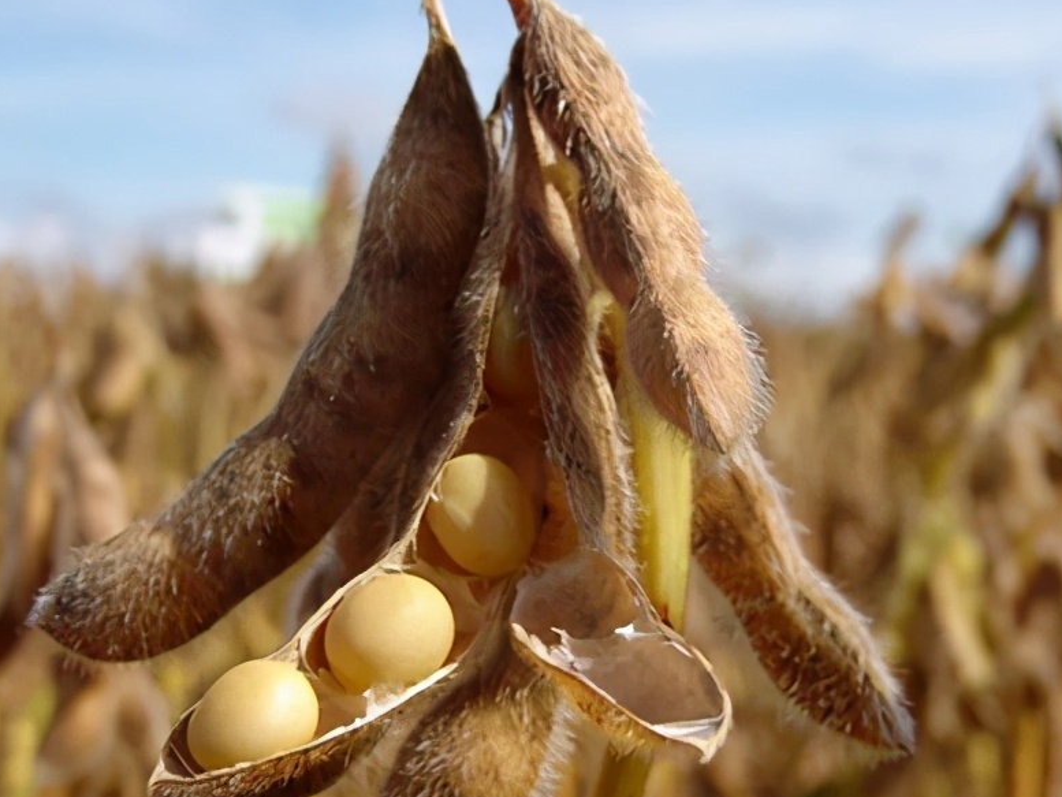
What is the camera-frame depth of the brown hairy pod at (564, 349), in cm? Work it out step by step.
Edge pixels: (511, 73), (629, 570)
True span across the line of sight: about 2.8 cm
Span in pixels = sqrt((629 - 511)^2 + (570 - 73)^2) = 511 px
Focal length: about 2540 px
Distance from the camera = focal length * true span / span in pixels = 2540 * 2.8 / 511 = 13.9 cm
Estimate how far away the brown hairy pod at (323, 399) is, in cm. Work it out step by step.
Edge pixels: (472, 87), (72, 651)
True span across the line of sight: about 4.0 cm
Span in pixels = sqrt((472 - 72)^2 + (651 - 87)^2) = 691 px
Distance from the camera = focal length * true span / span in pixels = 2540 * 4.0 / 691 = 14.7 cm
